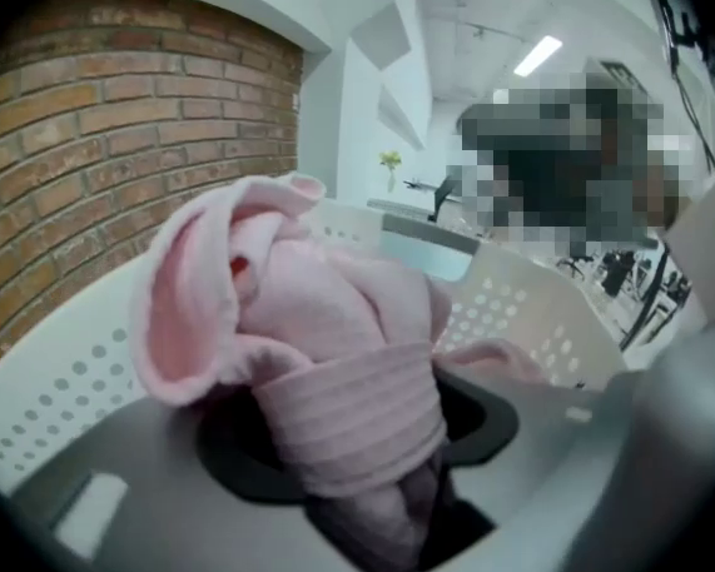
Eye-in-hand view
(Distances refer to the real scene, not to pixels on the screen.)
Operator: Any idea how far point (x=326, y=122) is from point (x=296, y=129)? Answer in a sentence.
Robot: The actual distance between point (x=326, y=122) and point (x=296, y=129) is close to 13.4 centimetres.
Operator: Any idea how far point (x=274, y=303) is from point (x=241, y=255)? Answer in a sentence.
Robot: The actual distance between point (x=274, y=303) and point (x=241, y=255) is close to 3.0 centimetres.
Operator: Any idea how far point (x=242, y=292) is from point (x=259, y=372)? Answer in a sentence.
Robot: The actual distance between point (x=242, y=292) and point (x=259, y=372) is close to 3.7 centimetres.
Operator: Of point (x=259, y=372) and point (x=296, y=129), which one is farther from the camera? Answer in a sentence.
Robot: Of the pair point (x=296, y=129) and point (x=259, y=372), the one farther out is point (x=296, y=129).
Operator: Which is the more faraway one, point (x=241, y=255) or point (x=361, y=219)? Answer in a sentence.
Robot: Between point (x=241, y=255) and point (x=361, y=219), the more distant from the lens is point (x=361, y=219).
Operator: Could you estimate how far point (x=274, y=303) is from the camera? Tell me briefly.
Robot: Along the camera's viewing axis, point (x=274, y=303) is 8.3 centimetres out.
